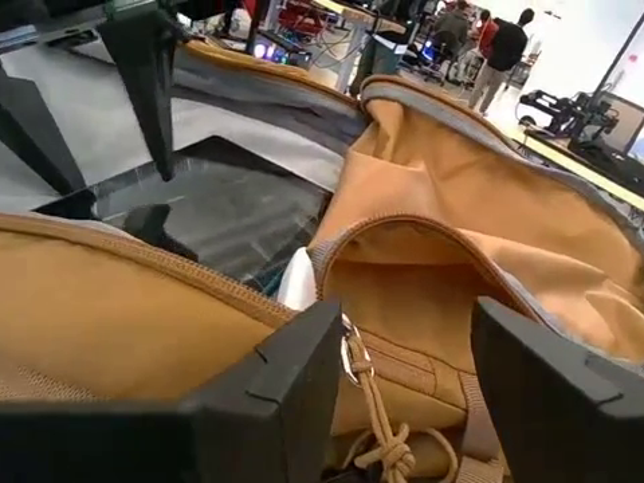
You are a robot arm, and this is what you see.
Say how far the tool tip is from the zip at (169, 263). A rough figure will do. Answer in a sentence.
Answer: The gap from the gripper tips to the zip at (169, 263) is around 7 centimeters.
